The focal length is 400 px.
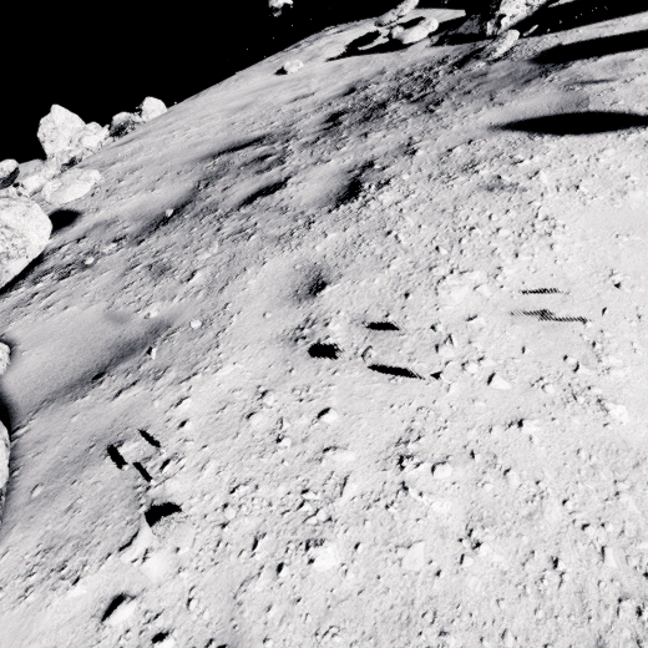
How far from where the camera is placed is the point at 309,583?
3.95 ft

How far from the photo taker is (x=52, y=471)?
179 centimetres

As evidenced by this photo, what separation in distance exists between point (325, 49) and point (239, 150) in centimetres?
740

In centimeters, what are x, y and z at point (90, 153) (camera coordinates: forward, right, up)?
(1087, -620, 449)

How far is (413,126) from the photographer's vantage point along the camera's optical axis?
448 centimetres

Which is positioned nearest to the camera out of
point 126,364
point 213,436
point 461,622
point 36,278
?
point 461,622

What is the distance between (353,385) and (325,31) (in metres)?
14.0

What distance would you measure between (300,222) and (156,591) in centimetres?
261

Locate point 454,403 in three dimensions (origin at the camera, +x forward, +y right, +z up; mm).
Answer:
(1658, 549, -336)

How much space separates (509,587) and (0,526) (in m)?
1.82

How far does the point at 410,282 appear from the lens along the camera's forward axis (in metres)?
2.25

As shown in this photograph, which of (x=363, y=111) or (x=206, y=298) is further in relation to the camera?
(x=363, y=111)

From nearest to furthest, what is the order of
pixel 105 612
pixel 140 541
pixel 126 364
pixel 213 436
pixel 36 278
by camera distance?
1. pixel 105 612
2. pixel 140 541
3. pixel 213 436
4. pixel 126 364
5. pixel 36 278

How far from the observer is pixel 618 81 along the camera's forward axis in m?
3.86

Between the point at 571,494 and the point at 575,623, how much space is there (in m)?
0.39

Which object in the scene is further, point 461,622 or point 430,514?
point 430,514

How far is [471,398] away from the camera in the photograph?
1.67m

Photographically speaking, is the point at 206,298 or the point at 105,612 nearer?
the point at 105,612

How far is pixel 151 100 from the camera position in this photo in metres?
9.62

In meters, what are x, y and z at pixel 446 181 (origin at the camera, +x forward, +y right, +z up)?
(3.11, 0.95, 1.10)

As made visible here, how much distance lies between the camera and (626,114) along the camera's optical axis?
10.5ft

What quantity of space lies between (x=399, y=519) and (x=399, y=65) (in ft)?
26.0

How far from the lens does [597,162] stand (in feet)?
9.05
